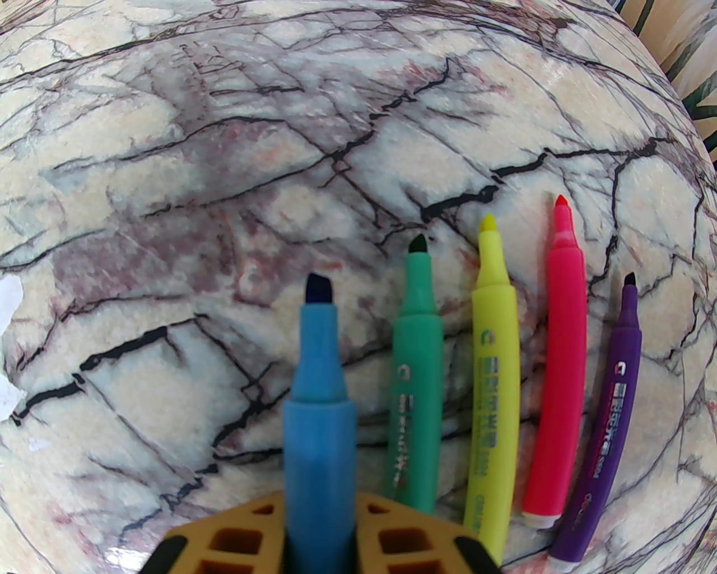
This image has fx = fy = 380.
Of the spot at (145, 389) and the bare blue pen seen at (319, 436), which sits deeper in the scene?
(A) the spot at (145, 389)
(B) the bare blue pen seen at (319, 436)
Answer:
A
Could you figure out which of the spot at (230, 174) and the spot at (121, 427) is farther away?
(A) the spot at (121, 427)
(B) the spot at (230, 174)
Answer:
B
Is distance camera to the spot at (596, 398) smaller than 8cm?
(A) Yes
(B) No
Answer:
B
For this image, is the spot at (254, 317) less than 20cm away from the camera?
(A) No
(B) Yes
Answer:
B
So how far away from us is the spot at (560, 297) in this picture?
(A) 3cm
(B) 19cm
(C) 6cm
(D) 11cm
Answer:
D
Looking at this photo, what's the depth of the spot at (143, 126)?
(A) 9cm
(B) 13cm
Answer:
B
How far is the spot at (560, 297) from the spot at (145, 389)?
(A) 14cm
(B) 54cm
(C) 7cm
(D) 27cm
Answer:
A
